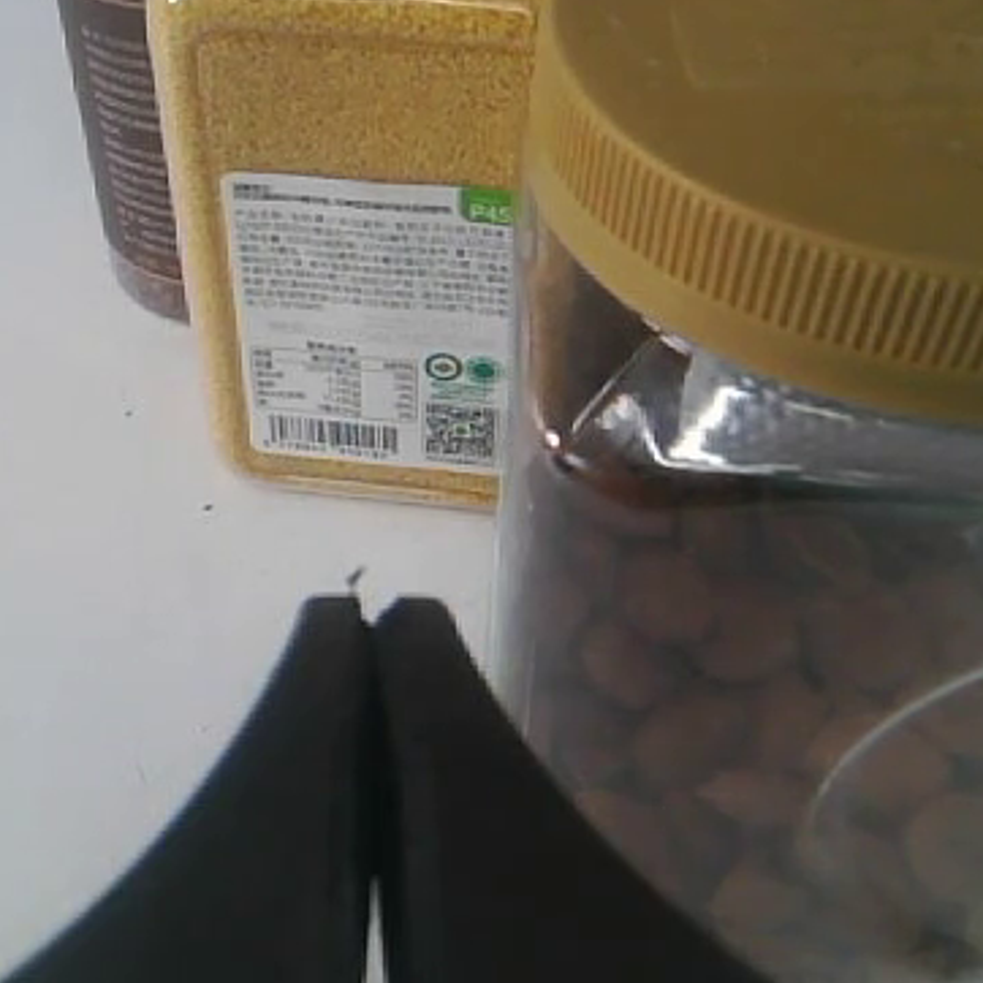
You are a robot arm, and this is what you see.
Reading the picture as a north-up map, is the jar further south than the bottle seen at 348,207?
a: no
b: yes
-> b
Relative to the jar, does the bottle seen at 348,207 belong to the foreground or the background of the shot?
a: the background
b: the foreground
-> a
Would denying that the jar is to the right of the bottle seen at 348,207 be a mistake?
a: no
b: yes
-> b
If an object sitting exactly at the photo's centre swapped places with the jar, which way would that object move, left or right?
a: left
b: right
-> b
